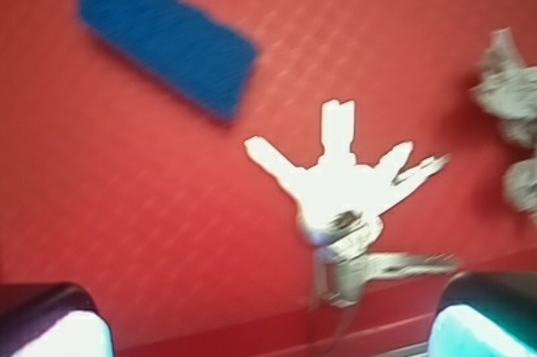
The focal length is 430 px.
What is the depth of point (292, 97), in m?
0.17
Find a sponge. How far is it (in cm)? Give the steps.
Location: (198, 56)
Edge pixels: (144, 69), (186, 4)
Size in the image = √((186 − 144)² + (69 − 4)²) = 77 px
True size ≈ 2.7 cm
Depth = focal length × true size ÷ size in the image = 430 × 2.7 ÷ 77 = 15.1 cm
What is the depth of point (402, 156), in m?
0.17
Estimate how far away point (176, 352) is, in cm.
16.0
